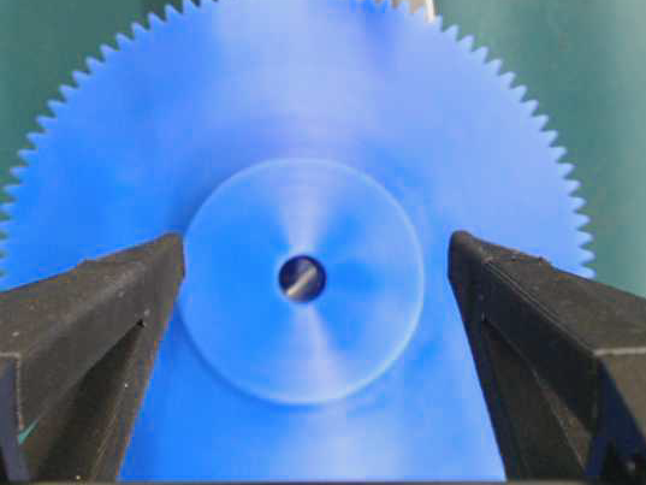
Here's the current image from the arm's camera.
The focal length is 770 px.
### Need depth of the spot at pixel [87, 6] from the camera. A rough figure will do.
Depth: 32 cm.

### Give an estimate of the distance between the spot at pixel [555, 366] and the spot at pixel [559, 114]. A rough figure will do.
Estimated: 21 cm.

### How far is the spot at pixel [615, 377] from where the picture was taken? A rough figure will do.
9 cm or so.

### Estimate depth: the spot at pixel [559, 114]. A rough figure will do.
29 cm, roughly.

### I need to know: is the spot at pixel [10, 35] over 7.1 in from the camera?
yep

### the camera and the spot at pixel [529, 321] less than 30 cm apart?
yep

